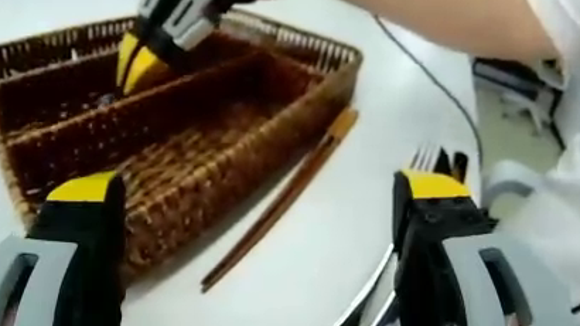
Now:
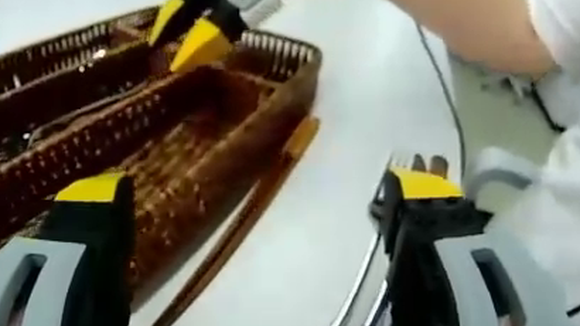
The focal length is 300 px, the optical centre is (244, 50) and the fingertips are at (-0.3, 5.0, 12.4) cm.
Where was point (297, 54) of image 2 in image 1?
[340, 55]
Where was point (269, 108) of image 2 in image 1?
[313, 97]
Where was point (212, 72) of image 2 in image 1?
[267, 61]
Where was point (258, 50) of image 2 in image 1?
[303, 48]
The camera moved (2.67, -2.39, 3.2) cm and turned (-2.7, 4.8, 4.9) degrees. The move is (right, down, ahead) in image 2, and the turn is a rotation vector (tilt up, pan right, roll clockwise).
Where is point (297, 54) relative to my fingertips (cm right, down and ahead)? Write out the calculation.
Same point in image 1: (340, 55)
Lens distortion: small
Corrected for the turn = (340, 55) rotated by (2.7, -4.8, -4.9) degrees = (313, 34)
Shift in y = 34 - 54 = -20 px
Pixels from centre = 34 - 50 = -16 px
Depth = (focal length · move down - pixels from centre · move ahead) / shift = (300 · (-2.39) - (-16) · 3.2) / (-20) = (-717 - (-51.2)) / (-20) = -665.8 / (-20) = 33.3 cm
Right of the camera = (x - centre x) · depth / focal length = (297 - 244) · 33.3 / 300 = 5.9 cm
Down from the camera = (y - centre y) · depth / focal length = (54 - 50) · 33.3 / 300 = 0.4 cm
Offset = (right, down, depth) - fingertips = (5.9, 0.4, 33.3) - (-0.3, 5.0, 12.4) = (6.2, -4.6, 20.9) cm
Between the fingers? no
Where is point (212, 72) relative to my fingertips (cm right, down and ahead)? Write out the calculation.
Same point in image 1: (267, 61)
Lens distortion: small
Corrected for the turn = (267, 61) rotated by (2.7, -4.8, -4.9) degrees = (242, 46)
Shift in x = 242 - 212 = 30 px
Pixels from centre = 242 - 244 = -2 px
Depth = (focal length · move right - pixels from centre · move ahead) / shift = (300 · 2.67 - (-2) · 3.2) / 30 = (801 - (-6.4)) / 30 = 807.4 / 30 = 26.9 cm
Right of the camera = (x - centre x) · depth / focal length = (212 - 244) · 26.9 / 300 = -2.9 cm
Down from the camera = (y - centre y) · depth / focal length = (72 - 50) · 26.9 / 300 = 2.0 cm
Offset = (right, down, depth) - fingertips = (-2.9, 2.0, 26.9) - (-0.3, 5.0, 12.4) = (-2.6, -3.0, 14.5) cm
Between the fingers? no
